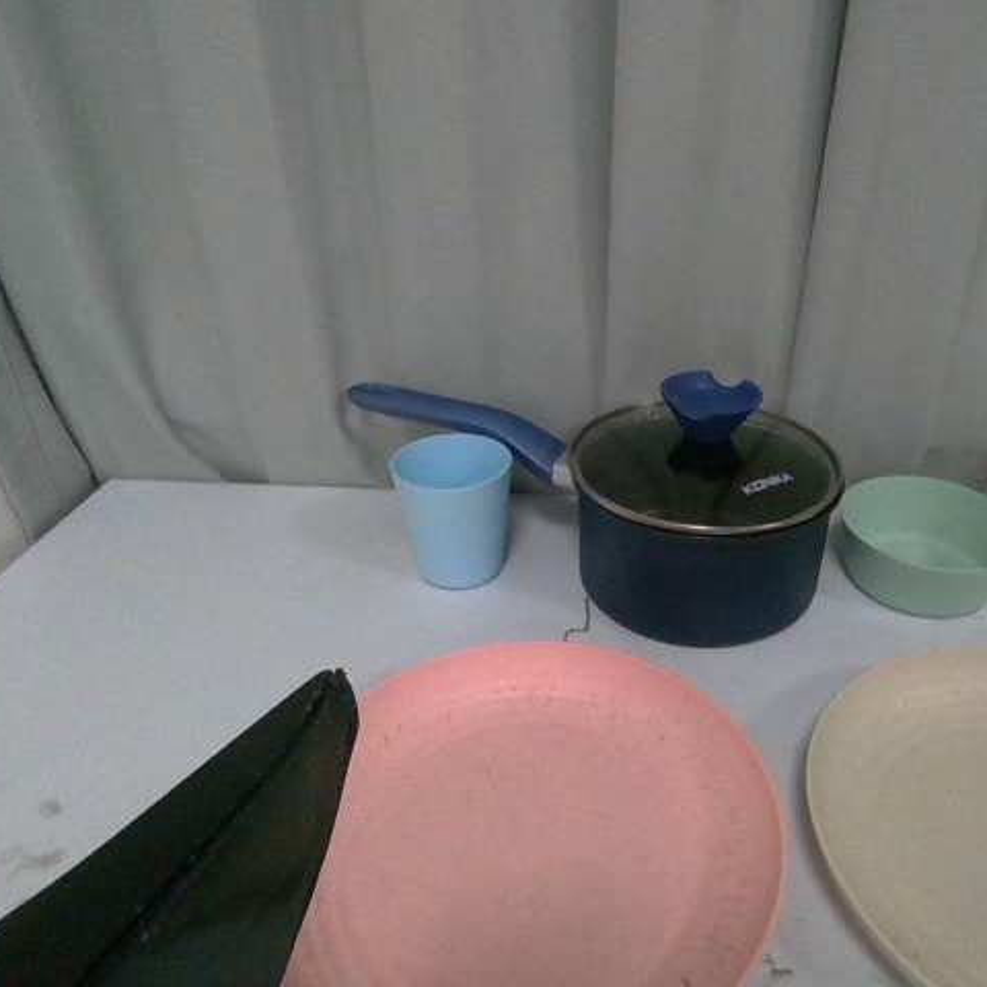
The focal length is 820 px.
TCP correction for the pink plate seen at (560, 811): 2.7 centimetres left, then 25.6 centimetres down
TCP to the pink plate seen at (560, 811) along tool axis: 19.2 centimetres
